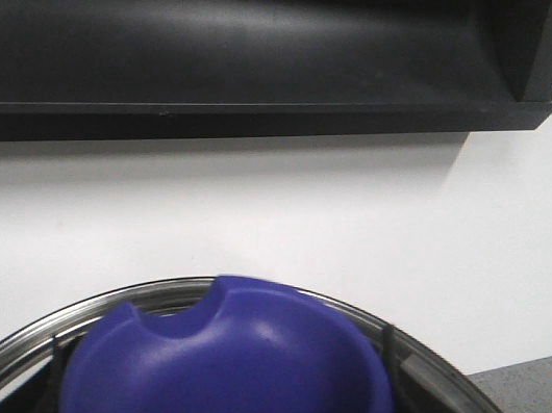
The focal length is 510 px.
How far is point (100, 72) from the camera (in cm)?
31.1
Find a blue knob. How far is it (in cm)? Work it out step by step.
Pixel: (251, 394)
Endpoints: (61, 387), (389, 387)
Size in pixels = 389 − 61 = 328 px
Actual size ≈ 5.3 cm
Distance from the camera = focal length × actual size / size in pixels = 510 × 5.3 / 328 = 8.2 cm
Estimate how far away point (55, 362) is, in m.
0.090
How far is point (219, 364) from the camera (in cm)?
9.2
